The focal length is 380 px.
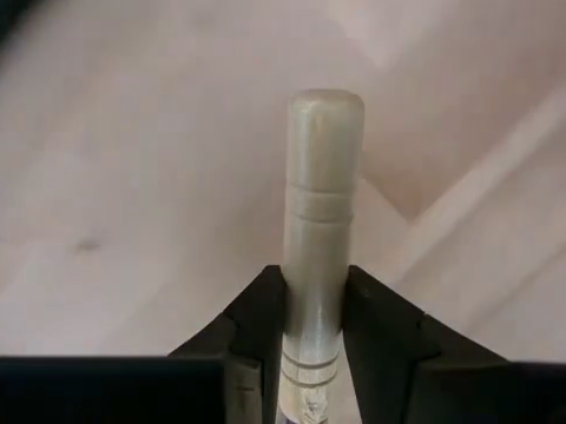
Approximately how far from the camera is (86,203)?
140 mm

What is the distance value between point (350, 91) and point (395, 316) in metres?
0.085

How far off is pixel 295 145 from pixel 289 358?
54 millimetres

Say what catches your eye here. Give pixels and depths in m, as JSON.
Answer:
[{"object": "pale wooden tool handle", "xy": [321, 224], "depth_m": 0.084}]

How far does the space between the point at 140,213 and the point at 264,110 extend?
5.9cm

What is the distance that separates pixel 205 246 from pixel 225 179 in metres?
0.026

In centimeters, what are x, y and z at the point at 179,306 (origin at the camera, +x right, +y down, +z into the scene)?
(-4.0, 3.7, 14.6)

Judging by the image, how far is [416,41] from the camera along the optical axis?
129mm

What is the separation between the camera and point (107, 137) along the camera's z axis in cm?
13.6

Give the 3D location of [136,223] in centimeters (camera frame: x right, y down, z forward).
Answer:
(-5.5, 0.4, 14.1)

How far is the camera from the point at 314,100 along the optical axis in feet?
0.257

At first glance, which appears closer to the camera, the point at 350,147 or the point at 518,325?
the point at 350,147

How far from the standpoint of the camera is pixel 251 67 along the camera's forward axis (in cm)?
13.1

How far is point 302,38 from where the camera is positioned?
13.0 cm

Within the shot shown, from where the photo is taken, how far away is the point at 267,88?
133 mm

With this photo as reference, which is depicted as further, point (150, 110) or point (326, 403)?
point (150, 110)

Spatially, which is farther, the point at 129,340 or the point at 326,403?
the point at 129,340

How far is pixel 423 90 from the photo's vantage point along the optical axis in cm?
13.2
